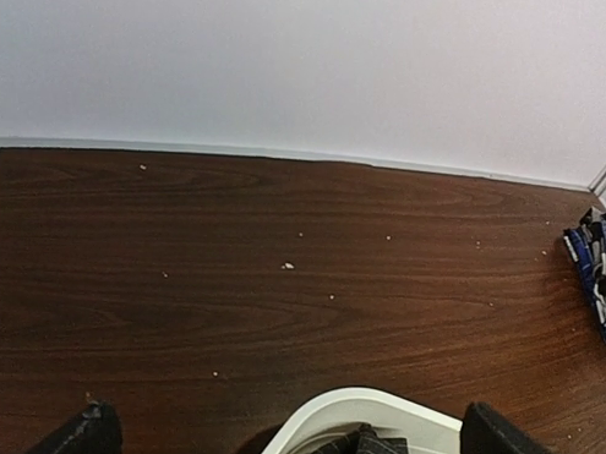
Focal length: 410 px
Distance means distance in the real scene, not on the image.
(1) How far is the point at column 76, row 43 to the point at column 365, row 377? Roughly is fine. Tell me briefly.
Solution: Straight line: 19 in.
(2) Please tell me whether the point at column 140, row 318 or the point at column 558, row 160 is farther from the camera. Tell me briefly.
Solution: I think the point at column 558, row 160.
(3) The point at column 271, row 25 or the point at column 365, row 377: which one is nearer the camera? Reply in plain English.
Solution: The point at column 365, row 377, by the look of it.
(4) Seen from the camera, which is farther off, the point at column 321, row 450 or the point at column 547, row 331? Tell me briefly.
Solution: It's the point at column 547, row 331.
